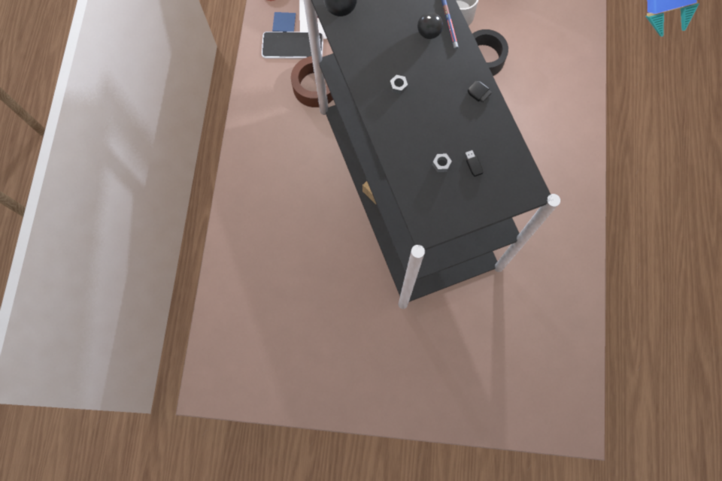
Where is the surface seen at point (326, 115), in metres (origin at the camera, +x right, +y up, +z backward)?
(-0.082, 0.299, -1.600)

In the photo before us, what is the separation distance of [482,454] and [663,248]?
0.879m

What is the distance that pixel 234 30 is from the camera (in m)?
2.383

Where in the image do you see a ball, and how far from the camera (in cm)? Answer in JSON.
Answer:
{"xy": [430, 25], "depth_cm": 110.3}

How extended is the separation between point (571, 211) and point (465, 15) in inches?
21.11

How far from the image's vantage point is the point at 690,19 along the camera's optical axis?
59.29 inches

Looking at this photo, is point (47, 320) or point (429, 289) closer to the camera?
point (47, 320)

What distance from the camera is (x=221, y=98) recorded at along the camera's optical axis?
7.581 feet

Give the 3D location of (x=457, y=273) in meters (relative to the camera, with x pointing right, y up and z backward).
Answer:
(0.215, -0.073, -1.491)

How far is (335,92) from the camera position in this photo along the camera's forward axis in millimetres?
1365

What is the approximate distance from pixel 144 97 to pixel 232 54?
69.2 cm

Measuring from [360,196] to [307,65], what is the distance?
1.140 ft

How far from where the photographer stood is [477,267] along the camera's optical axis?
149.4 centimetres

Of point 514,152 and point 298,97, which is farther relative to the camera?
point 298,97

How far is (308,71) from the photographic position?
1630 mm

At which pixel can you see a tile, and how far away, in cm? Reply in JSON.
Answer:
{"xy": [283, 22], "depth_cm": 167.8}

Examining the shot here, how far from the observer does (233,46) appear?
7.759 feet

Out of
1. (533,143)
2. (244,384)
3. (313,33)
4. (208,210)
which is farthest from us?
(208,210)

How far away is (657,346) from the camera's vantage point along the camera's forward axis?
2067mm
